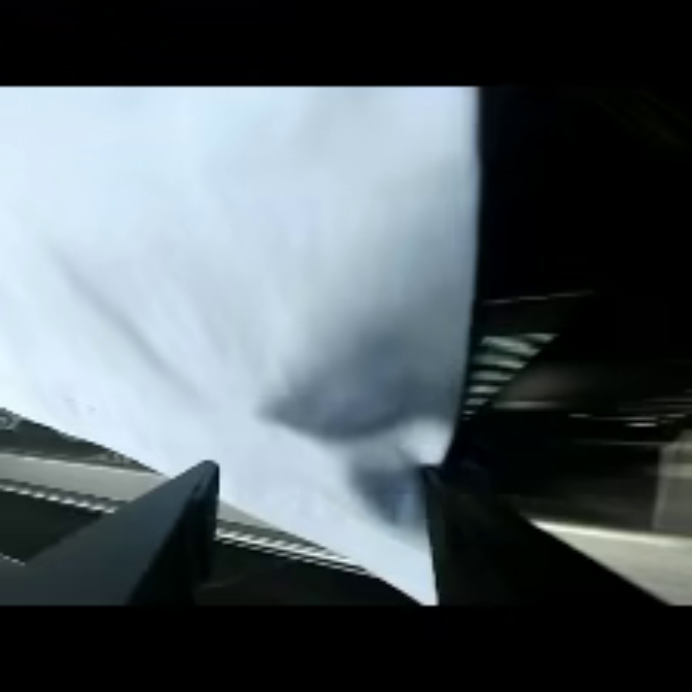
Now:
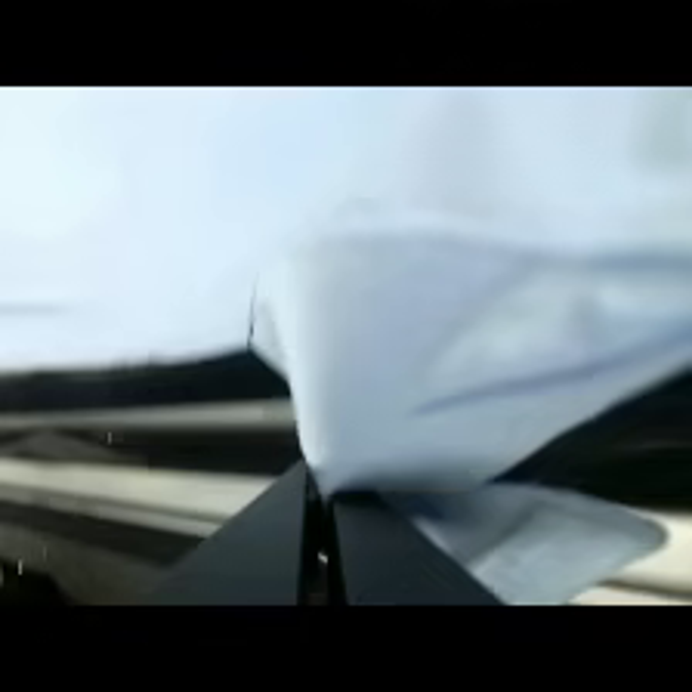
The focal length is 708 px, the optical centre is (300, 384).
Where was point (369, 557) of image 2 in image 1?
on the gripper
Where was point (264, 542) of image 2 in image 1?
on the gripper
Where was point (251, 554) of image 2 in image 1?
on the gripper
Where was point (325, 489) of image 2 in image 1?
on the gripper
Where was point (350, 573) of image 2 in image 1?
on the gripper
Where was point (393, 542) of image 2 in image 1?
on the gripper
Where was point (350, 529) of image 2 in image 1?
on the gripper
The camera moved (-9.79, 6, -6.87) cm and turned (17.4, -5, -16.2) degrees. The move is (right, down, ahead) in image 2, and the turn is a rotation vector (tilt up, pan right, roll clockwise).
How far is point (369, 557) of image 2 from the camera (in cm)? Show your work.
Match in image 1: it moves with the camera, so can't triangulate
Depth by eye ≈ 11.3 cm
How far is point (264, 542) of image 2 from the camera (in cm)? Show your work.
Match in image 1: it moves with the camera, so can't triangulate
Depth by eye ≈ 11.9 cm
